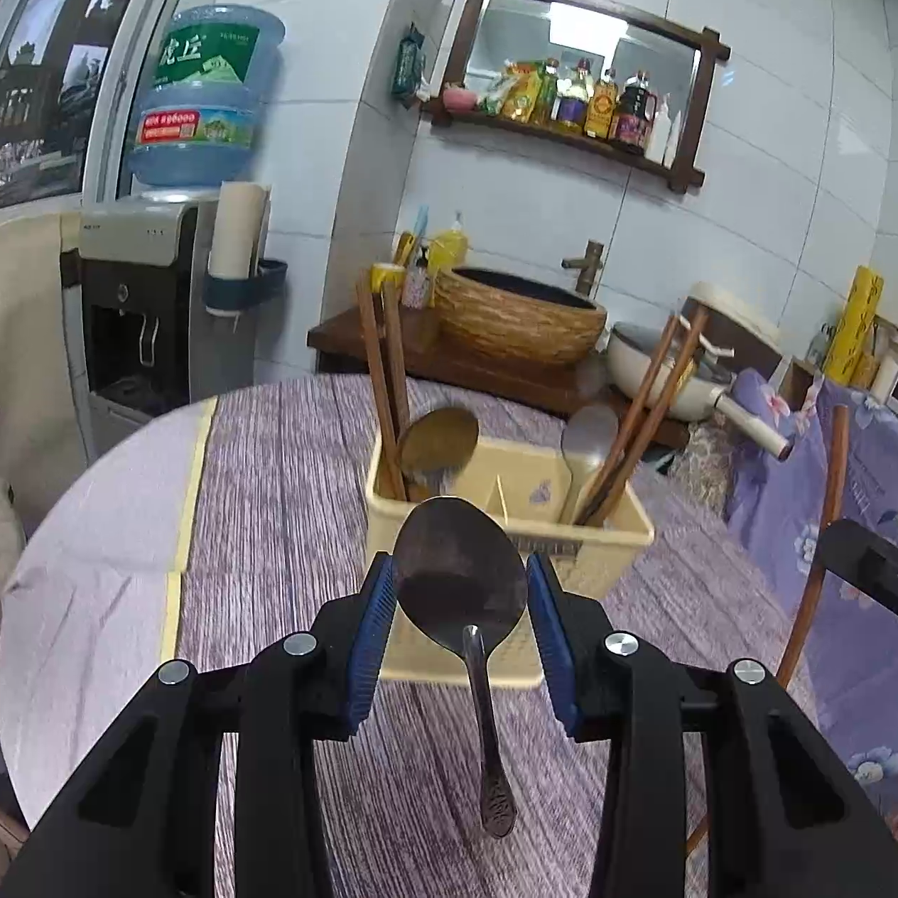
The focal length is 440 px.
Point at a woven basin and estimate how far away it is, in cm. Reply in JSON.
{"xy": [506, 315], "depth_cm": 76.6}
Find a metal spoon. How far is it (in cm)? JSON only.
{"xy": [459, 572], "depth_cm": 10.7}
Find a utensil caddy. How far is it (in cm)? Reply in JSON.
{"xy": [518, 482], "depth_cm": 25.4}
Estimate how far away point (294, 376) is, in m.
0.926
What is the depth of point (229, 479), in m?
0.377
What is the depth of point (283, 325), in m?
0.869
